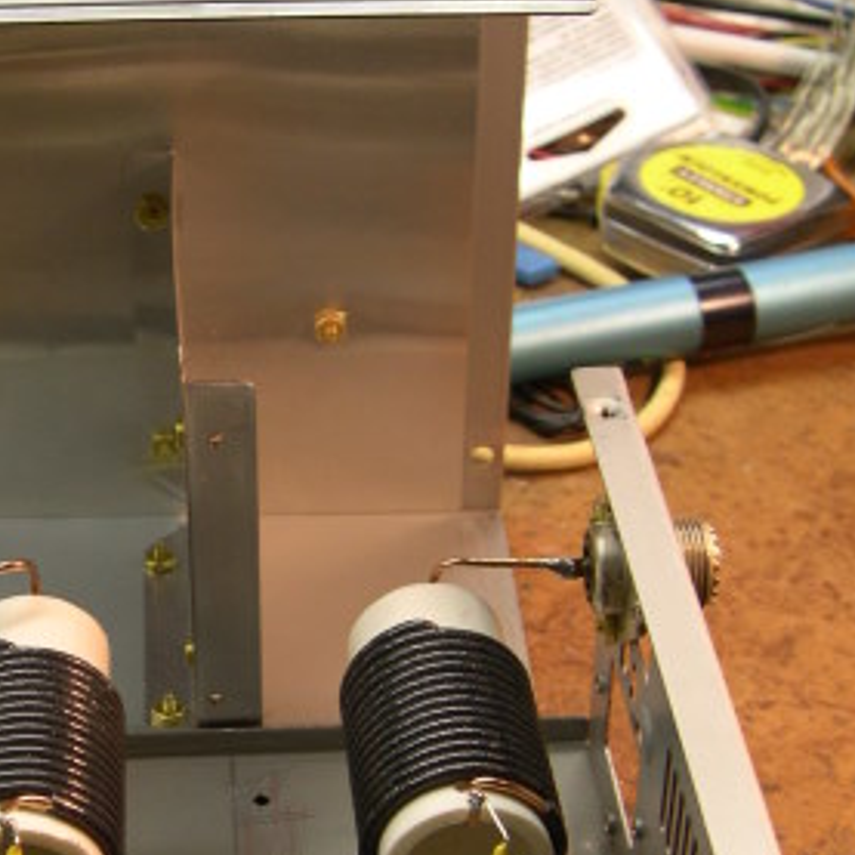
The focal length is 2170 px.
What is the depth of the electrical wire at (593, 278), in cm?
56.4
